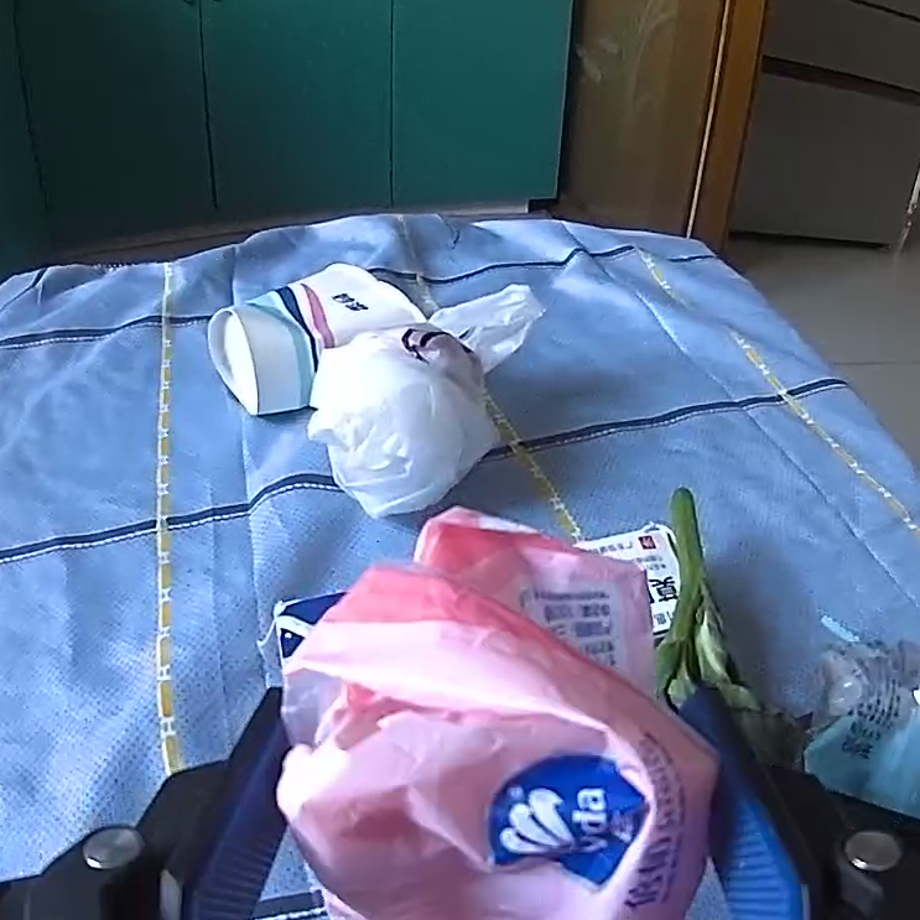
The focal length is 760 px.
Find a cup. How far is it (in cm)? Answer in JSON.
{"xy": [269, 343], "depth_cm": 31.0}
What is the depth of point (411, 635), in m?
0.098
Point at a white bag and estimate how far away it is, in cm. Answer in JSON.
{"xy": [399, 399], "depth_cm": 25.6}
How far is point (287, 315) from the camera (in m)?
0.335
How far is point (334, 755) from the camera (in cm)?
8.7
